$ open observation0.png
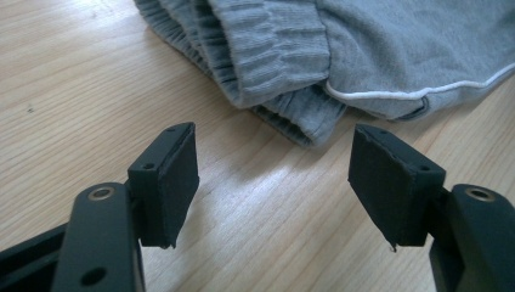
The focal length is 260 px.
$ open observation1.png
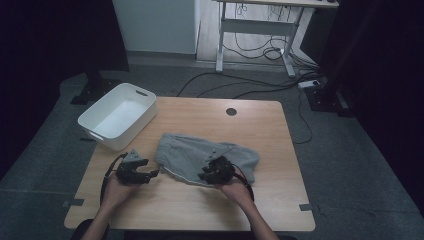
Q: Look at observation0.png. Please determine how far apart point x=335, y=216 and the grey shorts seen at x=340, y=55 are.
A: 7.3 cm.
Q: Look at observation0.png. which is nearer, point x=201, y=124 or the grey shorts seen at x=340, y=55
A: The grey shorts seen at x=340, y=55.
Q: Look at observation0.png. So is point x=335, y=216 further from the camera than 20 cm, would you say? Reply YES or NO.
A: NO.
